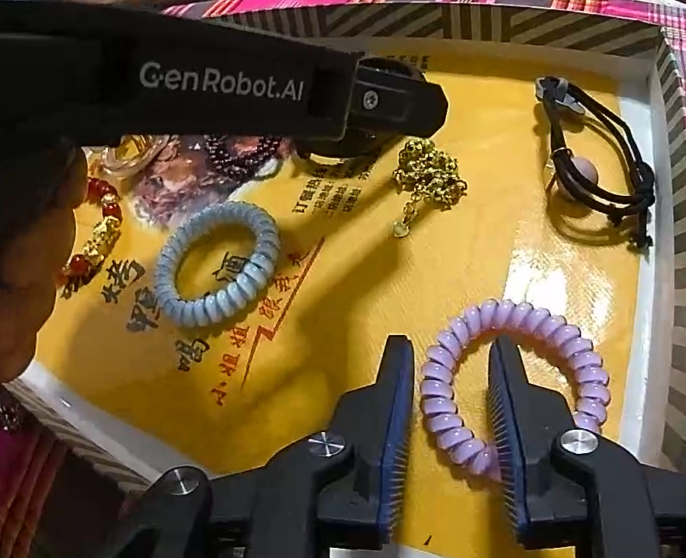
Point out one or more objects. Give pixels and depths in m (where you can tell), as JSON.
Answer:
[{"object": "purple coil hair tie", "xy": [560, 333]}, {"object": "striped tray", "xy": [677, 209], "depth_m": 0.119}]

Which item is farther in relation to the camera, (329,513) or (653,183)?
(653,183)

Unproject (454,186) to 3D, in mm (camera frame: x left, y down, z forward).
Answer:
(-41, -35, 173)

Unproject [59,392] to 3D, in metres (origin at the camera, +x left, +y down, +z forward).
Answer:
(0.124, 0.050, 0.176)

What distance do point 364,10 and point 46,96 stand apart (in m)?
0.209

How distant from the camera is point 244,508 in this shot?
0.252 ft

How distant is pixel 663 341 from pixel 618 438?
0.100ft

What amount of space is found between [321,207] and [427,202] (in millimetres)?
42

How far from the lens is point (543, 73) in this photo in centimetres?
19.8

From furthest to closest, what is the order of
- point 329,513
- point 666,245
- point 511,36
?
1. point 511,36
2. point 666,245
3. point 329,513

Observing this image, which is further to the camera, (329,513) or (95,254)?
(95,254)

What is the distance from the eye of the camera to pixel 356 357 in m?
0.149

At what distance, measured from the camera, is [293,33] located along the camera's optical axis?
0.251m

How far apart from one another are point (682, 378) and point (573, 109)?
0.413 feet

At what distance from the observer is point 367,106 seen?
0.126m

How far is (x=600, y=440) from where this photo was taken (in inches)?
2.96

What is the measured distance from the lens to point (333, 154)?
195 millimetres

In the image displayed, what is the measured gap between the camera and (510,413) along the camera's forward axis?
0.091 metres
